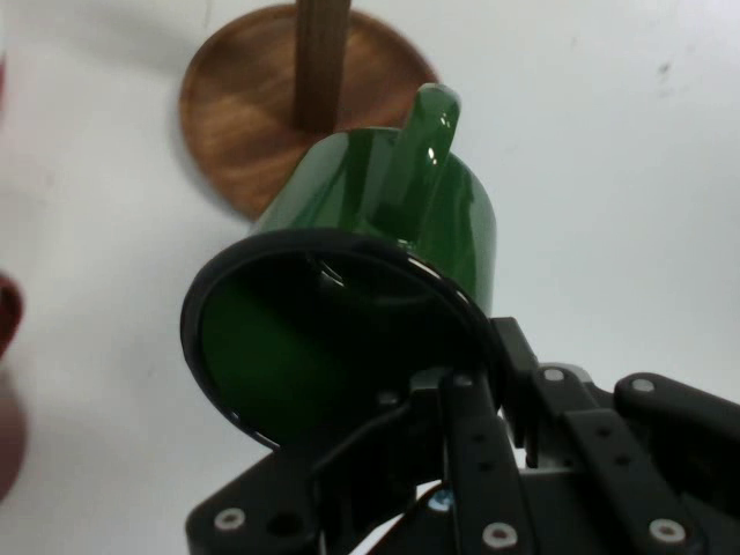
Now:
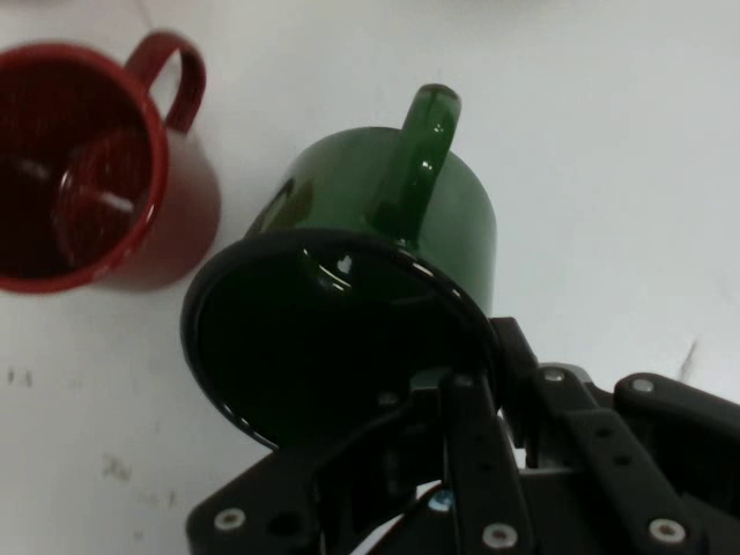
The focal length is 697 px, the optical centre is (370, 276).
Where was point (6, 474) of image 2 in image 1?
out of view
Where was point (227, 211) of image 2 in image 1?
[33, 442]
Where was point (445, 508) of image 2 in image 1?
on the gripper
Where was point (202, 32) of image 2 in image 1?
[27, 253]
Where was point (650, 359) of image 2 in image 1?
out of view
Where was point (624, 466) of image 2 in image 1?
on the gripper
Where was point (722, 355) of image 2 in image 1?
out of view
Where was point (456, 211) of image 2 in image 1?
moved
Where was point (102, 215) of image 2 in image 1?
out of view
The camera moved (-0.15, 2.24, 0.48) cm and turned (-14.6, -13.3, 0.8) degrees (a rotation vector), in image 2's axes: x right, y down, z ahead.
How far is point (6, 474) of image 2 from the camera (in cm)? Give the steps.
Same point in image 1: out of view, so can't triangulate
Estimated depth ≈ 33.7 cm
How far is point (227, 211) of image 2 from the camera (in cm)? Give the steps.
Same point in image 1: (33, 442)
Lens distortion: small
With the camera's turn undone = (33, 442) rotated by (14.6, 13.3, -0.8) degrees = (223, 258)
Parallax in y = 258 - 211 = 47 px
Pixels from centre = 258 - 276 = -18 px
Depth = (focal length × move down - pixels from centre × move ahead) / parallax = (697 × 2.24 - (-18) × 0.48) / 47 = (1561.28 - (-8.64)) / 47 = 1569.92 / 47 = 33.4 cm
